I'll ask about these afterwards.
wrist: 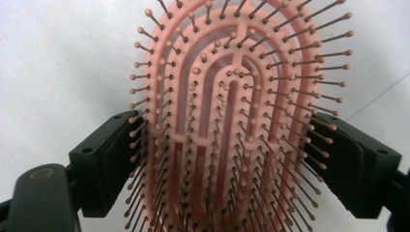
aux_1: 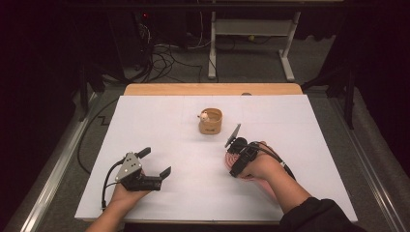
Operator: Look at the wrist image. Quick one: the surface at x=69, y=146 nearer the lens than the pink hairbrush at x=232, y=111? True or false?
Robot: False.
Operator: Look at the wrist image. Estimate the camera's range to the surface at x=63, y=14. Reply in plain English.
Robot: The range from the camera to the surface at x=63, y=14 is 9 cm.
